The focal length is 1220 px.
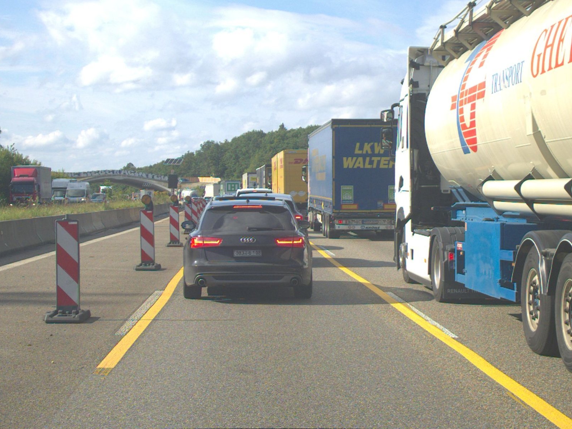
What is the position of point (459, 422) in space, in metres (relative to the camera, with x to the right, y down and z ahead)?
(1.18, 1.40, 8.34)

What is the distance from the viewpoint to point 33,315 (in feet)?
50.2

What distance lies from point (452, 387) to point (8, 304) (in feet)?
29.0

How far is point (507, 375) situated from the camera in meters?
10.4

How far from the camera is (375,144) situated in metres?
40.3

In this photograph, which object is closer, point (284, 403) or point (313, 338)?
point (284, 403)

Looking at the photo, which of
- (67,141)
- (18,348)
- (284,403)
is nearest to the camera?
(284,403)

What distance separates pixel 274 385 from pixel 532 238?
4144 mm

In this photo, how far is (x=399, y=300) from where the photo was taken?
17.6m

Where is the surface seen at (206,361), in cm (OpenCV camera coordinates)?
(-71, 132, 1104)

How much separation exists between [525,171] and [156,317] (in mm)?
4805

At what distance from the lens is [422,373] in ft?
34.6

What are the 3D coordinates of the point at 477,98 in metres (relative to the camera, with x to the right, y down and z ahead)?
(2.29, -1.38, 14.64)

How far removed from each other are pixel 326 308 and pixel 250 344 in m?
3.98

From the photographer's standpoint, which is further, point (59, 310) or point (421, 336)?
point (59, 310)

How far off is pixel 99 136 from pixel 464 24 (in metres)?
5.20

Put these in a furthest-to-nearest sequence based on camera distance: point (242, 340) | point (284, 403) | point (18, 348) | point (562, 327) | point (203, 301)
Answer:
point (203, 301) → point (242, 340) → point (18, 348) → point (562, 327) → point (284, 403)

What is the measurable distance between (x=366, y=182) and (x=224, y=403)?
31529mm

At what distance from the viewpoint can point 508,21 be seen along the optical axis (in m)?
13.6

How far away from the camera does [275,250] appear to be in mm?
16627

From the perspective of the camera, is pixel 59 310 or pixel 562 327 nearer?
pixel 562 327

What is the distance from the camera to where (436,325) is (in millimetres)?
14394

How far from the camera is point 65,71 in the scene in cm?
1436
